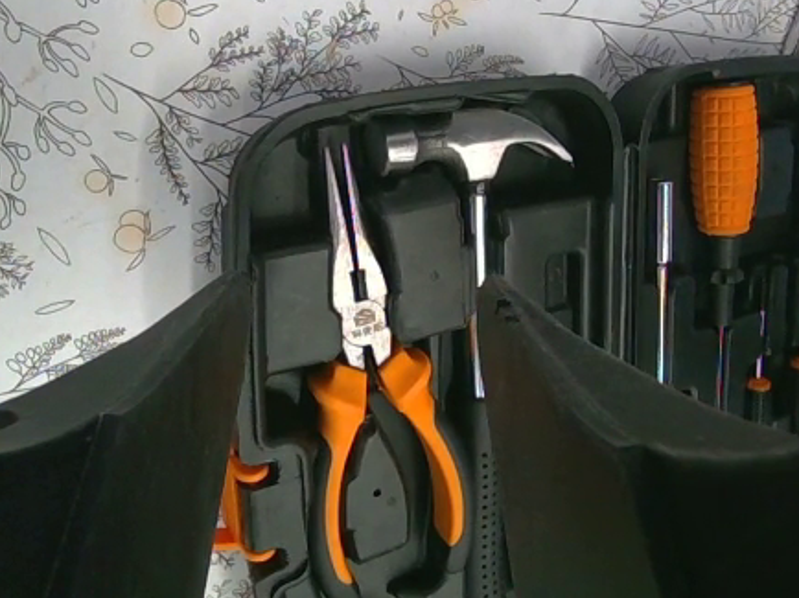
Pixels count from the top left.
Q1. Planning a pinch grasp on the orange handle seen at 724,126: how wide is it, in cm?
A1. In reality, the orange handle seen at 724,126 is 2.5 cm wide.

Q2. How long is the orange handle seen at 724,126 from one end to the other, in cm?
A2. Tip to tip, the orange handle seen at 724,126 measures about 6.1 cm.

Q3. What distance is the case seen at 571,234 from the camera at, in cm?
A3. The estimated depth of the case seen at 571,234 from the camera is 25.9 cm.

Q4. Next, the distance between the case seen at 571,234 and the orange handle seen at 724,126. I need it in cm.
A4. The straight-line distance between the case seen at 571,234 and the orange handle seen at 724,126 is 8.4 cm.

